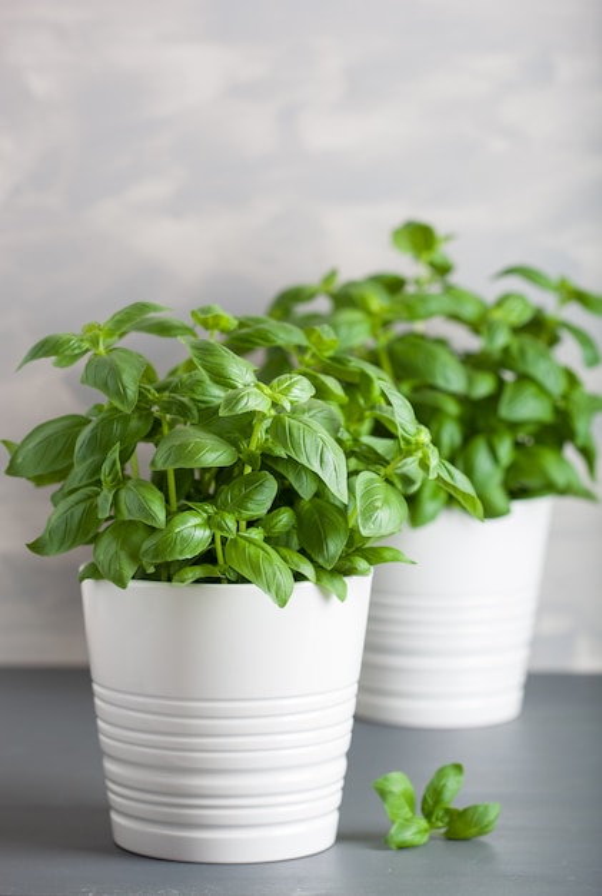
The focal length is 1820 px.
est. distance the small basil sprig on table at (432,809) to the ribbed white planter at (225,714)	130 millimetres.
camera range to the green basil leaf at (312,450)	819 millimetres.
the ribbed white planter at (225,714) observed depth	845 millimetres.
